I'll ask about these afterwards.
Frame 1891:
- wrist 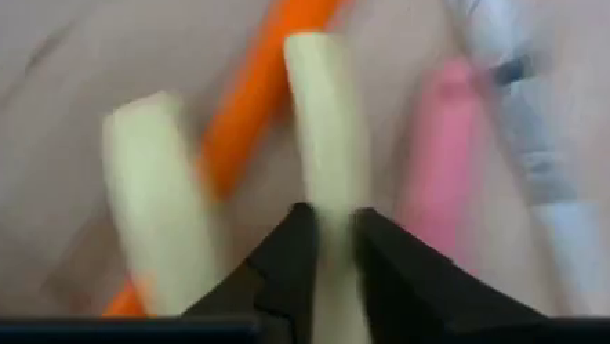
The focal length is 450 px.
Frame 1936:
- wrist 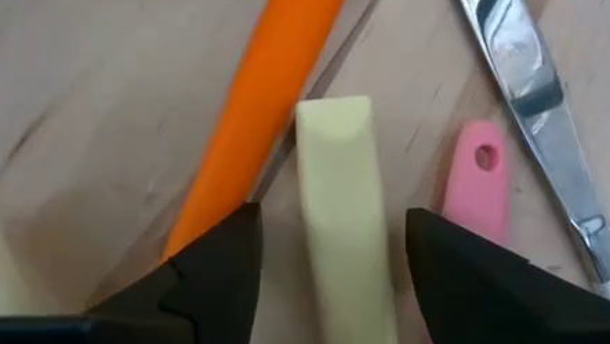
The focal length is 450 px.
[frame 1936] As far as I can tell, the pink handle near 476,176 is 110 mm from the camera.
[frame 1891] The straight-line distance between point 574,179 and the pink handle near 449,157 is 43 mm.
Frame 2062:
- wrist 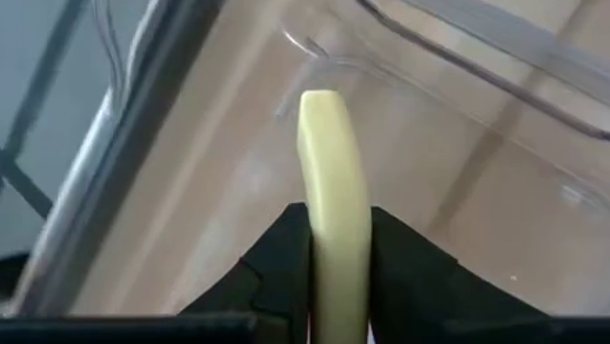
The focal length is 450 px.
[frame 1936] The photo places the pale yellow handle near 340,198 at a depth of 98 mm.
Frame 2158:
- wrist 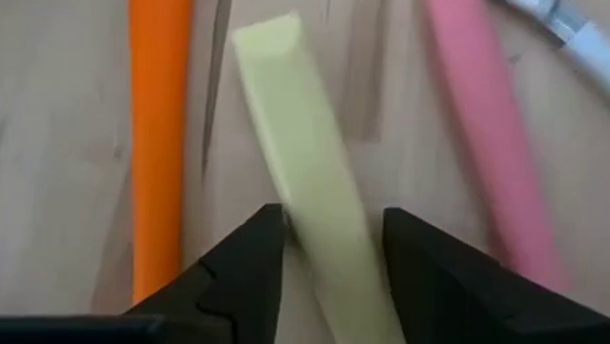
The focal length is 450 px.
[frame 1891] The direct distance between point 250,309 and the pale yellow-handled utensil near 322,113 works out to 61 mm.
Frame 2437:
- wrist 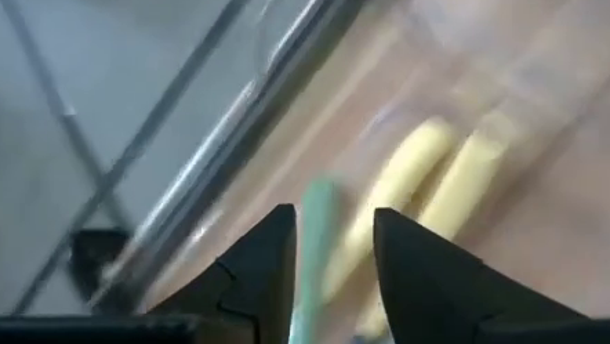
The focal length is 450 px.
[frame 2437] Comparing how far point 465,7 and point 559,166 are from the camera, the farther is point 465,7.
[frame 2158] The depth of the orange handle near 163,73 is 108 mm.
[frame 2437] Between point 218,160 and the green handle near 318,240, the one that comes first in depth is the green handle near 318,240.
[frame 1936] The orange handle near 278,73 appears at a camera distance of 102 mm.
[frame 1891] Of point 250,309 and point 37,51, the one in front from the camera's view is point 250,309.
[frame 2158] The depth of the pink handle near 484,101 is 109 mm.
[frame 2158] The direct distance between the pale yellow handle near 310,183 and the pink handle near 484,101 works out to 47 mm.
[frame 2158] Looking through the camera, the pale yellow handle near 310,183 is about 108 mm away.
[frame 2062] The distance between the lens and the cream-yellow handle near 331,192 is 86 mm.
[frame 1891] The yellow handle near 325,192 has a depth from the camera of 109 mm.
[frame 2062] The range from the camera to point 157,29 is 211 mm.
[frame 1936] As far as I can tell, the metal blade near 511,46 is 117 mm from the camera.
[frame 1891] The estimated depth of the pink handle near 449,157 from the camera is 124 mm.
